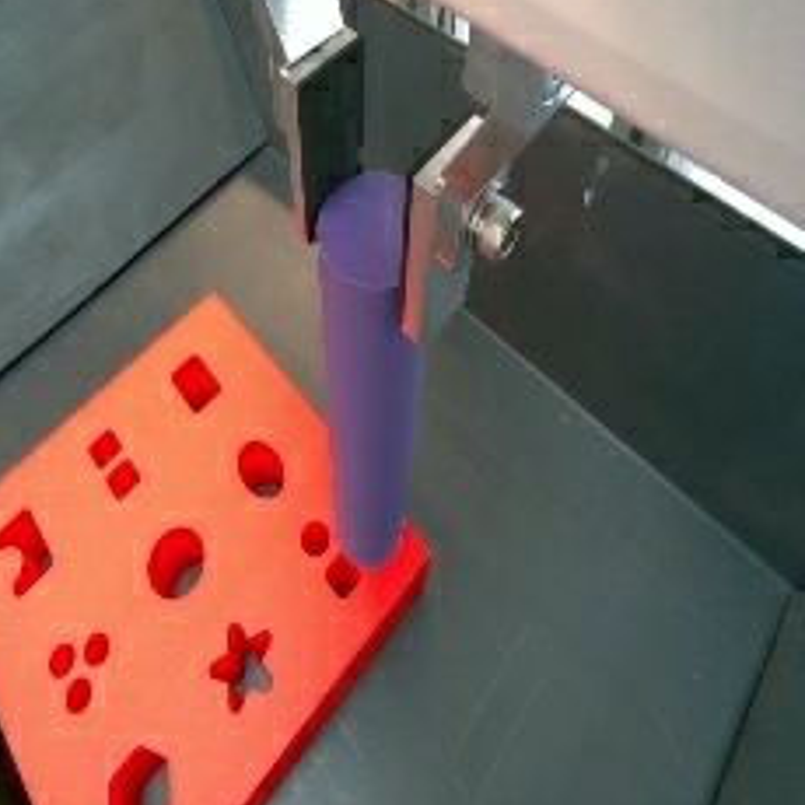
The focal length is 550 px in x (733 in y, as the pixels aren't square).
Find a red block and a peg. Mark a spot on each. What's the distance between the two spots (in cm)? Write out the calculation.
Red block: pixel (155, 537), depth ≈ 34.2 cm
Peg: pixel (369, 379), depth ≈ 16.2 cm
Gap across the image ≈ 14.8 cm
Depth gap = 34.2 − 16.2 = 18.0 cm
Distance = √(gap across the image² + depth gap²) = √(14.8² + 18.0²) = 23.3 cm
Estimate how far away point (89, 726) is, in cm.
29.7
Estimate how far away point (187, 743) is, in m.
0.292
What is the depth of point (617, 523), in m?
0.387
